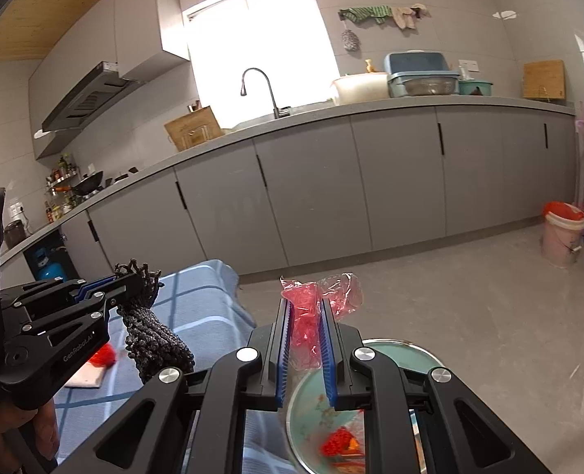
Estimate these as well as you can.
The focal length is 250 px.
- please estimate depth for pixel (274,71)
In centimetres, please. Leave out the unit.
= 137
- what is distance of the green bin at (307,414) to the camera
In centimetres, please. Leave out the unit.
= 30
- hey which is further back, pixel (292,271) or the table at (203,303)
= pixel (292,271)
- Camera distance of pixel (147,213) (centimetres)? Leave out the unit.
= 122
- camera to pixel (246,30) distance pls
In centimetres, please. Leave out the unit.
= 125
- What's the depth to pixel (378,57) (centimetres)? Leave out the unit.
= 125
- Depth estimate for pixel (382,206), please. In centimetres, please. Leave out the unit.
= 110
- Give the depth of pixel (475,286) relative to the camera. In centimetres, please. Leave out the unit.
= 84
